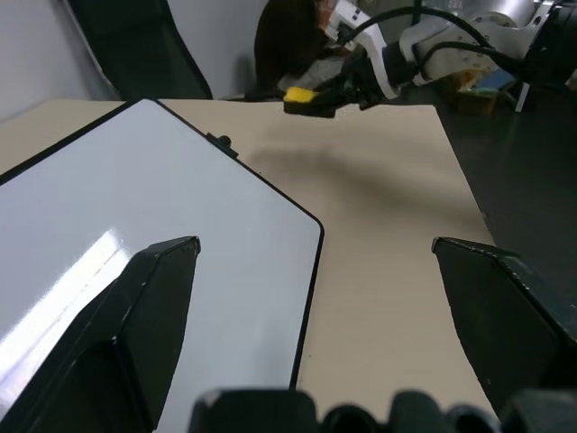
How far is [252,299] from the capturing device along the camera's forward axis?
235mm

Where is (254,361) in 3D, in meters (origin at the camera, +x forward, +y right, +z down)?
(0.208, -0.020, 0.084)

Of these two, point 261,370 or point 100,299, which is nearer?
point 100,299

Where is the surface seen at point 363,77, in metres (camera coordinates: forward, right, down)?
(0.387, 0.082, -0.155)

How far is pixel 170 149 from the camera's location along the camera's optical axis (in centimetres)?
27.8

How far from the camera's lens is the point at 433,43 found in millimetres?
337

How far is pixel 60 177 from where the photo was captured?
205 mm

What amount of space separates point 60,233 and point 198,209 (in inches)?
3.56

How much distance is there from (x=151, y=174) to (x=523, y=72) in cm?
32.2

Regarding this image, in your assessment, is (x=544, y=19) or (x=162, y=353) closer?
(x=162, y=353)

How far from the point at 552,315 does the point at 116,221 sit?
21.0 cm

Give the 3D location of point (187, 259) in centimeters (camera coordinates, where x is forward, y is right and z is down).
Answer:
(9.3, -2.7, 1.1)

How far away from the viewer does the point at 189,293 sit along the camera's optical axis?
9.6 centimetres

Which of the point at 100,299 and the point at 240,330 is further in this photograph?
the point at 240,330

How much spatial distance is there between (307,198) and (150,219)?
0.200 metres

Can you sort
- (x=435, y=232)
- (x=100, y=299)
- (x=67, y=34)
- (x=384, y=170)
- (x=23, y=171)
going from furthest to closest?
(x=67, y=34) > (x=384, y=170) > (x=435, y=232) > (x=23, y=171) > (x=100, y=299)

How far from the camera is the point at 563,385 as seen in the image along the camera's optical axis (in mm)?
60

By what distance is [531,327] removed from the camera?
6.4 centimetres

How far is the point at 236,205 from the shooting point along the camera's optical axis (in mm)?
283

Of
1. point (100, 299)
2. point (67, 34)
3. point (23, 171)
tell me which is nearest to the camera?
point (100, 299)

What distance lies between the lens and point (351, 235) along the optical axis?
1.112 feet

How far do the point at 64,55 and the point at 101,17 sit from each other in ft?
0.433

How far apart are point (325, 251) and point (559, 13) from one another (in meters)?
0.266
